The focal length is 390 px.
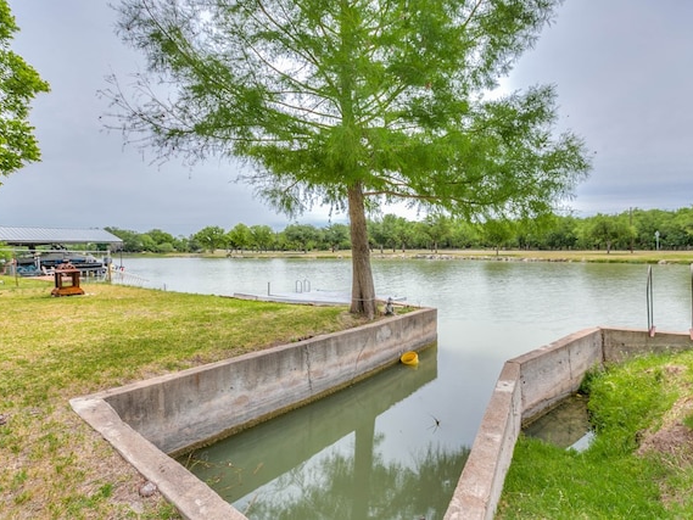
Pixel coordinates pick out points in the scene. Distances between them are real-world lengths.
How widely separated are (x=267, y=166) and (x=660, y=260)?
4365cm

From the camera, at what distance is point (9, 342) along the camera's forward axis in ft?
20.1

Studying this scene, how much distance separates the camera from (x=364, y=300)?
9.09 metres

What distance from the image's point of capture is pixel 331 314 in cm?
919

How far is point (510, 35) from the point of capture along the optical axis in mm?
7394

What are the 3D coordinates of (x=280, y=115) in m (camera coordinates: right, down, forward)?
(-1.15, -2.55, 6.82)

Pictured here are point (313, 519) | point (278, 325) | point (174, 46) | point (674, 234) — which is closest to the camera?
point (313, 519)

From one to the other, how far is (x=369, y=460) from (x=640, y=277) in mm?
26476

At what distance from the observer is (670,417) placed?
161 inches

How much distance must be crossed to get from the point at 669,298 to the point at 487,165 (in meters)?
14.2

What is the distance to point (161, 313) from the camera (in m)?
9.30

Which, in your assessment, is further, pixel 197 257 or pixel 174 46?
pixel 197 257

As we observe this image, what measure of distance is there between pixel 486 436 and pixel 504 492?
528 millimetres

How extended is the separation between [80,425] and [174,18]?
6.18 m

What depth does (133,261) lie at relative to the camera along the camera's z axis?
188ft

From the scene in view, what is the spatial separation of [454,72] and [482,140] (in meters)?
1.46

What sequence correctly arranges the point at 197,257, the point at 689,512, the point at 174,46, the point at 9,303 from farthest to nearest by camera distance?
the point at 197,257 → the point at 9,303 → the point at 174,46 → the point at 689,512

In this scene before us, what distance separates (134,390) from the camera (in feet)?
13.9

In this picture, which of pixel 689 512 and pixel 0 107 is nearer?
pixel 689 512

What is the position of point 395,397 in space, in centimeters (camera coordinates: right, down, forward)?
(88, 247, 692)

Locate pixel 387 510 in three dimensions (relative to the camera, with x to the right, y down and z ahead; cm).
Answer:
(42, 253, 390)

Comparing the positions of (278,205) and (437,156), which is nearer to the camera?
(437,156)

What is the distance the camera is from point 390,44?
21.6ft
